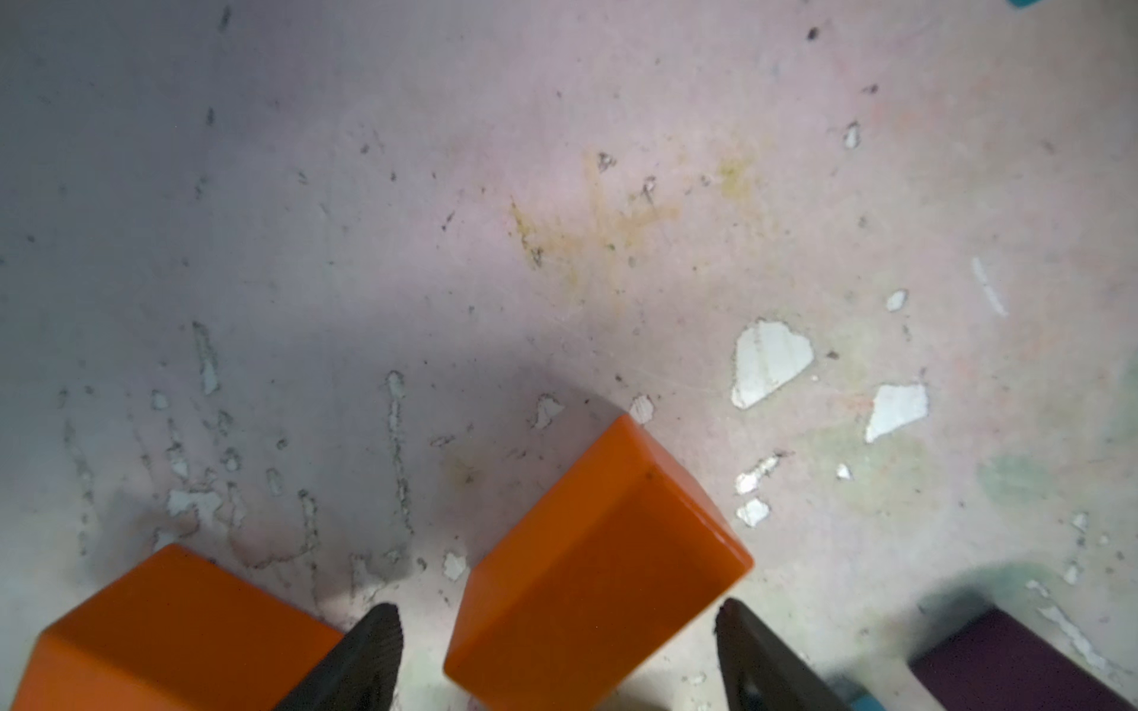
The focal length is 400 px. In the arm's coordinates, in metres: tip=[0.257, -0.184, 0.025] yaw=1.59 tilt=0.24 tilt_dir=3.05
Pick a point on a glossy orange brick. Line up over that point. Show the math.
Glossy orange brick: pixel (592, 554)
Going straight down, the gripper lands at: (559, 599)
Gap right in the image ≈ 0.005 m
Gap up in the image ≈ 0.023 m
Image right, in the arm's axes = (cos(yaw), sin(yaw)) = (cos(1.59), sin(1.59)) = (-0.019, 1.000)
Image up, in the arm's axes = (-sin(yaw), cos(yaw)) = (-1.000, -0.019)
Move = gap right × image right + gap up × image up = 0.005 × (-0.019, 1.000) + 0.023 × (-1.000, -0.019) = (-0.023, 0.005) m
Goal = tip + move = (0.257, -0.184) + (-0.023, 0.005) = (0.234, -0.179) m
Length of the move = √((-0.023)² + 0.005²) = 0.024 m
Lined up already (within 0.02 m)? 0.024 ≥ 0.02, so no
